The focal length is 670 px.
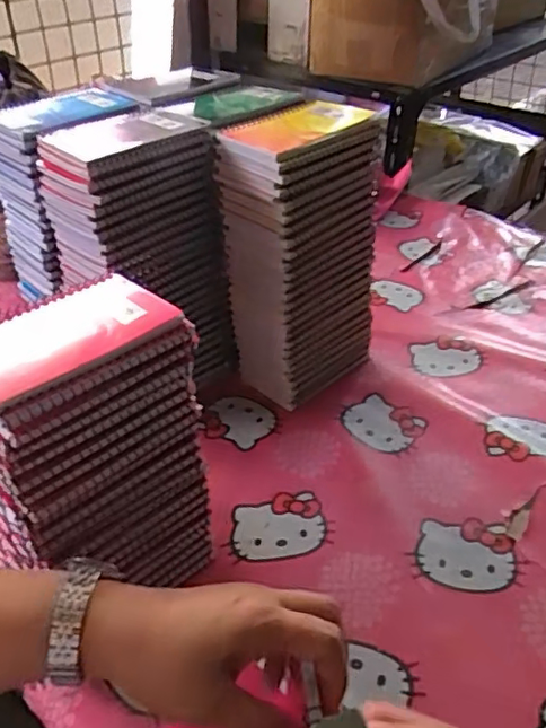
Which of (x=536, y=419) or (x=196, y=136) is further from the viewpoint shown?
(x=536, y=419)

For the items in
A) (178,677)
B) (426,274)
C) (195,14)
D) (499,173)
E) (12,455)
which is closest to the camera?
(178,677)

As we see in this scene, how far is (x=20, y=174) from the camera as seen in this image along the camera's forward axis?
2.046 ft

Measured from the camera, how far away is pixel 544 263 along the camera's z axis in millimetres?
953

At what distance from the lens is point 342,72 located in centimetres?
117.5

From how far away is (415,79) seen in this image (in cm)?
112.1

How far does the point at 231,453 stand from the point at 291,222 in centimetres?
23.9

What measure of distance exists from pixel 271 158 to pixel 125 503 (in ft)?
0.980

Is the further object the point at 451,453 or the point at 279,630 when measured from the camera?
the point at 451,453

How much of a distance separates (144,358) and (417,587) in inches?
11.76

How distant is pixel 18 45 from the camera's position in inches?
42.72

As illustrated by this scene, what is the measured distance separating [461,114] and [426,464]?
1481 mm

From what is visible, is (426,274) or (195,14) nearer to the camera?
(426,274)

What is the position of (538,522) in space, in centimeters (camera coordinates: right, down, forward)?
(23.2, 13.7, 59.6)

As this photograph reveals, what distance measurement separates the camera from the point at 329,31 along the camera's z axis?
115.1cm

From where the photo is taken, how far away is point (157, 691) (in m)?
0.340

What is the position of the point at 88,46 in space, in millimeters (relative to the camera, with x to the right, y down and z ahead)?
(-338, -580, 1180)

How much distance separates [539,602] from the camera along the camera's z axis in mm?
537

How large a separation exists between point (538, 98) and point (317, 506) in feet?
5.362

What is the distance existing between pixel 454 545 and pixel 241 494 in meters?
0.191

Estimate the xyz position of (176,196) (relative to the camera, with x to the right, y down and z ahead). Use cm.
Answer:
(-9.0, -15.6, 61.4)

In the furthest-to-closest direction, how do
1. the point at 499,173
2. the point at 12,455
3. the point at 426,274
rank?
the point at 499,173, the point at 426,274, the point at 12,455

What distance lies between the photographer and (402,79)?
1133 millimetres
